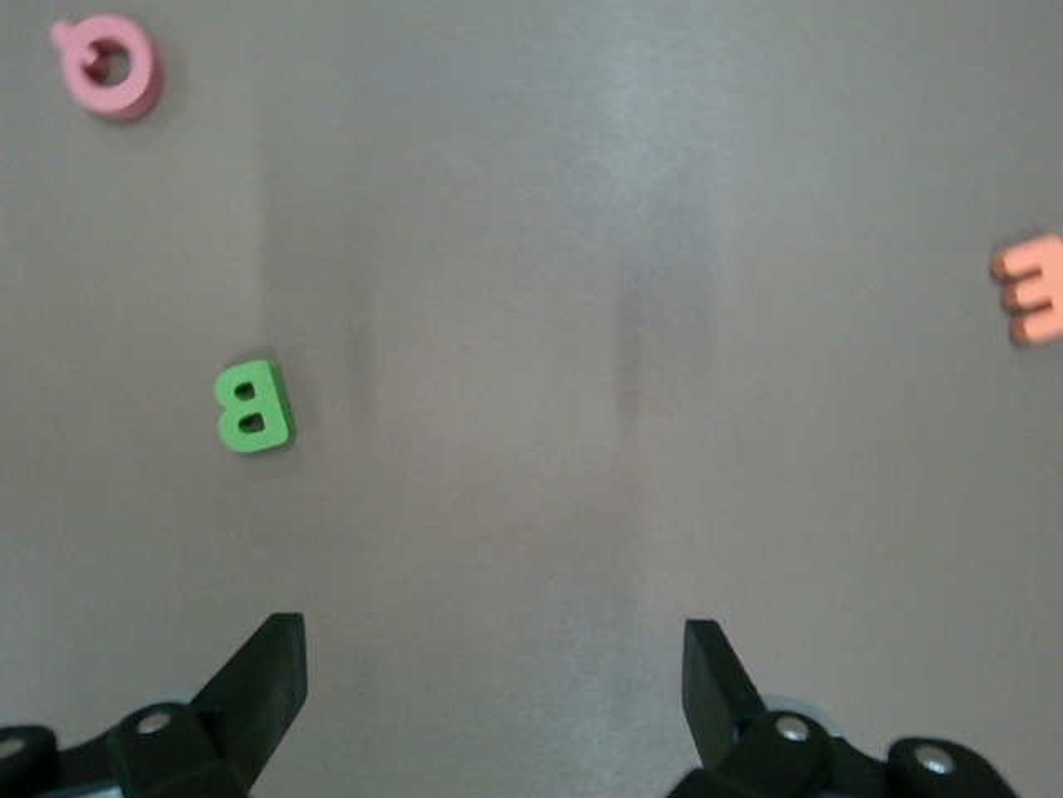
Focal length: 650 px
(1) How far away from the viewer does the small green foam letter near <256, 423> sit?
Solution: 237 mm.
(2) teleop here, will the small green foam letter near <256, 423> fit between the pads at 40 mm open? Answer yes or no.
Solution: Yes.
